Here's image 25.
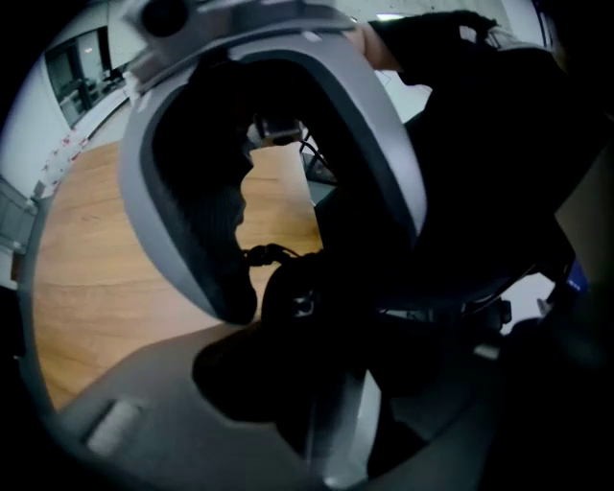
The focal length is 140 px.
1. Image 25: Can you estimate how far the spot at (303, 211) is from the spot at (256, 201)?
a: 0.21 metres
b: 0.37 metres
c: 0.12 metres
c
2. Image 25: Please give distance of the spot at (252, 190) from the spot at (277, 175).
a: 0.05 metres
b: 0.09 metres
b
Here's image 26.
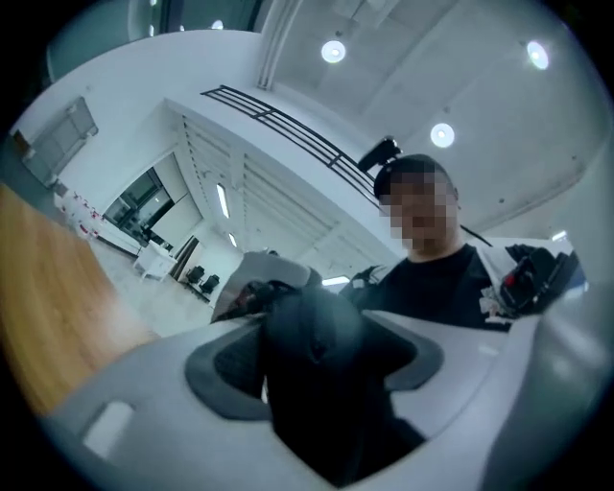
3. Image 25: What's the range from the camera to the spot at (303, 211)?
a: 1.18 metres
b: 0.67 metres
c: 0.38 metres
c
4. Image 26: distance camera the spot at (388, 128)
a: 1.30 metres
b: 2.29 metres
b
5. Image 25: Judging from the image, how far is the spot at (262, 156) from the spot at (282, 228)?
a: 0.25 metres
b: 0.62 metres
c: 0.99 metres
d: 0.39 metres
a
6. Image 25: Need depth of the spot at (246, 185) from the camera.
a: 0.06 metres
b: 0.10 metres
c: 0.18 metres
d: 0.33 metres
d
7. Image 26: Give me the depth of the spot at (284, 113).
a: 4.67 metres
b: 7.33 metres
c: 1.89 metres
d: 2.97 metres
c
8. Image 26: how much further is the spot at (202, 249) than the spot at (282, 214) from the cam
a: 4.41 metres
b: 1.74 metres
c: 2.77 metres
b
